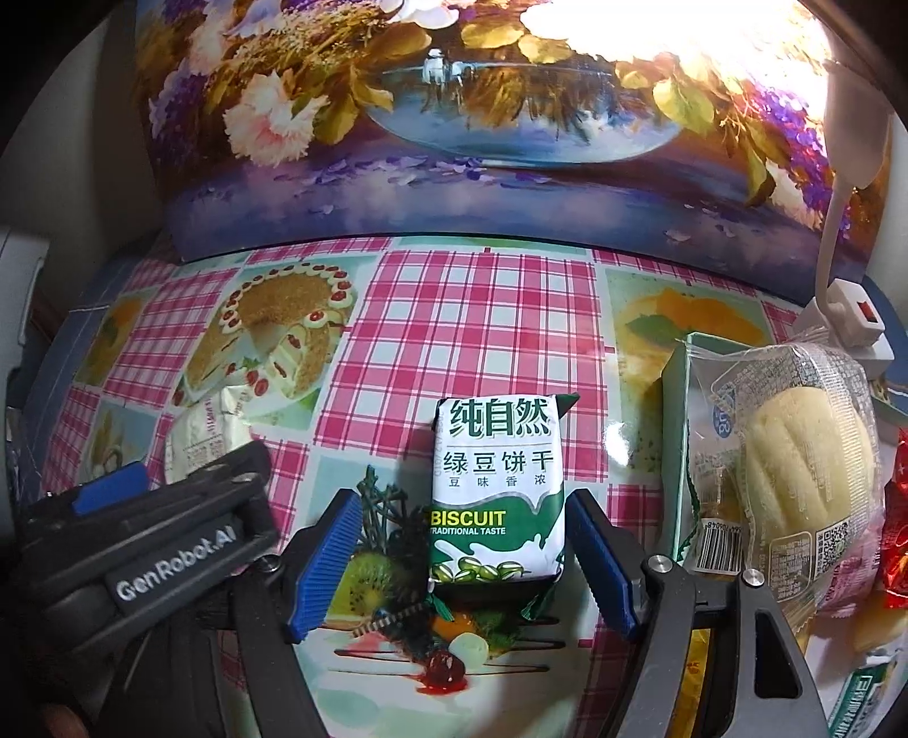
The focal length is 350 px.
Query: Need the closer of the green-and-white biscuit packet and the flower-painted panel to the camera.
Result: The green-and-white biscuit packet
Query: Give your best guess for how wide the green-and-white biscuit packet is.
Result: Approx. 4.0 cm
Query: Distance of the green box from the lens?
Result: Approx. 10.2 cm
